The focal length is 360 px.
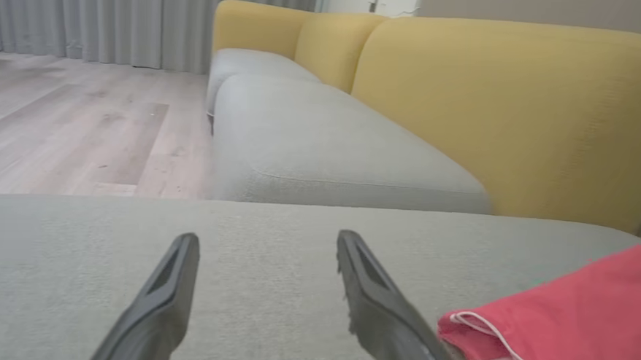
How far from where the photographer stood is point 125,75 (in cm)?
288.7

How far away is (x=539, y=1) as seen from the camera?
1239 millimetres

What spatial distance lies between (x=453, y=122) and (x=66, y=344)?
40.07 inches

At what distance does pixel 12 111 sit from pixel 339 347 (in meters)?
2.135

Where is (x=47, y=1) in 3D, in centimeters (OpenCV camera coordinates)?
(-244.1, -163.8, 294.9)

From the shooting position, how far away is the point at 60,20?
3040 millimetres

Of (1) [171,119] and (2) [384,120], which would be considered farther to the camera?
(1) [171,119]

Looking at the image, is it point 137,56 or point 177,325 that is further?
point 137,56

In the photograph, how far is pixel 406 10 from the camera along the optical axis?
1.991 meters

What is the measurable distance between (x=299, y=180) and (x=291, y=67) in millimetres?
1607

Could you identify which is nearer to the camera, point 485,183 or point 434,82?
point 485,183

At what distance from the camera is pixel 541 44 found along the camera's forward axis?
2.798 feet

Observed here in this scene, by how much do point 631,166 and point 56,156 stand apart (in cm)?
169.2

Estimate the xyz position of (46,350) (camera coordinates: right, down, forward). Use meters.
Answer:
(-0.174, 0.109, 0.193)

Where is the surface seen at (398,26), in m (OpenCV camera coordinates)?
(0.292, -0.583, 1.466)

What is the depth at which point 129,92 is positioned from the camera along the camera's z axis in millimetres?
2399

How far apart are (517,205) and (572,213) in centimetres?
9.5

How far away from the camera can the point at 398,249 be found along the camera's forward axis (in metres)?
0.395

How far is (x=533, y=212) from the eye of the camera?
79.8 centimetres

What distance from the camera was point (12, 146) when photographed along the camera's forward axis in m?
1.252

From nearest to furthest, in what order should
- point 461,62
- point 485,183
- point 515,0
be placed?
point 485,183 < point 461,62 < point 515,0

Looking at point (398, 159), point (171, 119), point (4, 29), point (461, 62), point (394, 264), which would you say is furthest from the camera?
point (4, 29)

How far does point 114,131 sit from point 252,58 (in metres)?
0.966
